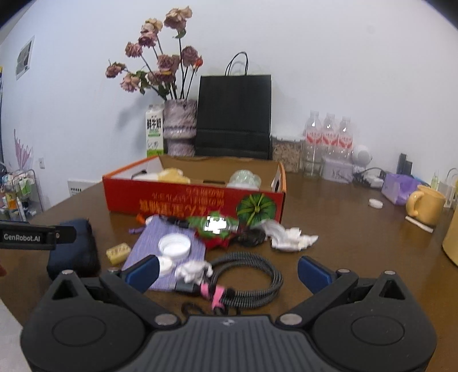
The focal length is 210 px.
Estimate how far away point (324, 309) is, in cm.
6.1
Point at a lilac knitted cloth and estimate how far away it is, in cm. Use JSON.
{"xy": [158, 227], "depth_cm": 29.9}
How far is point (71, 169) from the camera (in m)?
1.068
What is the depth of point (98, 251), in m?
0.260
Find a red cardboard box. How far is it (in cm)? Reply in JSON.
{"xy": [205, 195], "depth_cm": 31.5}
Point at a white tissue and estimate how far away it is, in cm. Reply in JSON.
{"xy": [285, 239], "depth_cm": 27.4}
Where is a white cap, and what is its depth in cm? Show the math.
Position in the image: (174, 245)
Edge pixels: (158, 247), (190, 247)
Span in pixels = 190 − 158 = 32 px
True span ≈ 4.0 cm
Depth = focal length × true span / span in pixels = 210 × 4.0 / 32 = 26.2 cm
